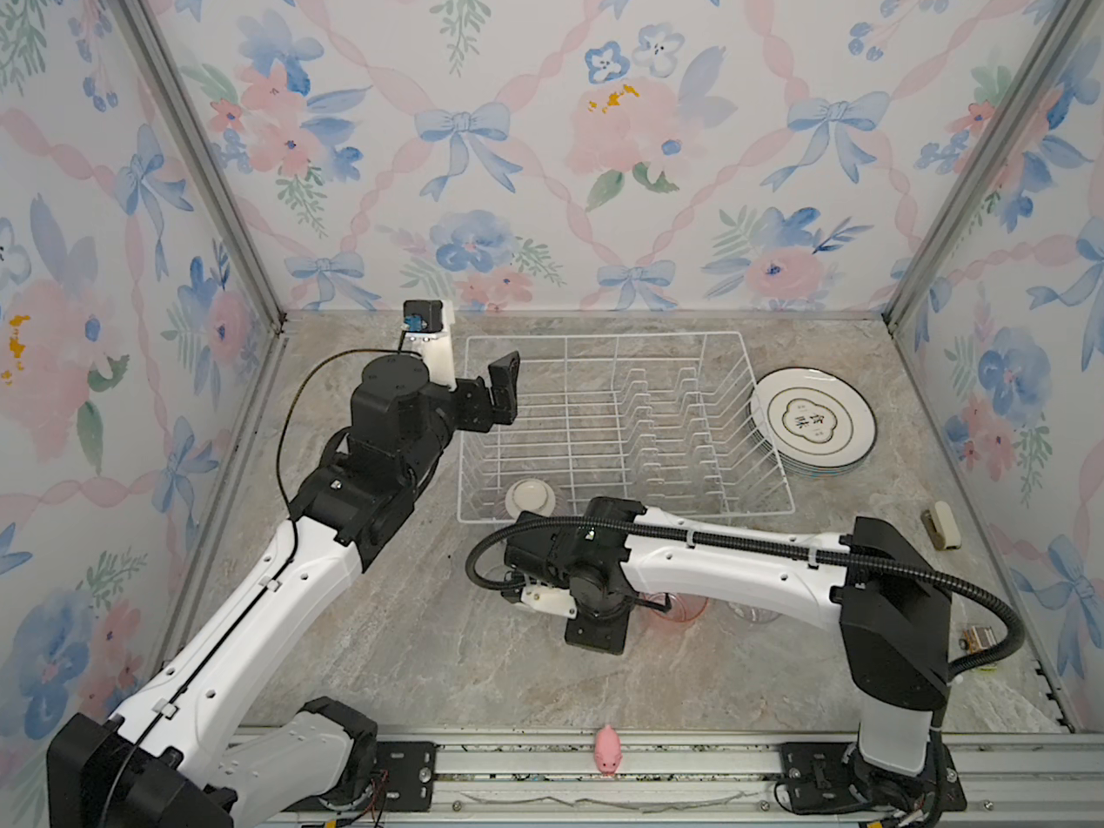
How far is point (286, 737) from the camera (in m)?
0.589
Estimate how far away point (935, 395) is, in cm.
115.9
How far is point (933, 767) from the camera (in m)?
0.631
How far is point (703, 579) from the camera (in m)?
0.532
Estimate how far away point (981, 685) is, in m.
0.824
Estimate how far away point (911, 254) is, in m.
1.157
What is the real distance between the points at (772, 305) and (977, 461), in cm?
43.4
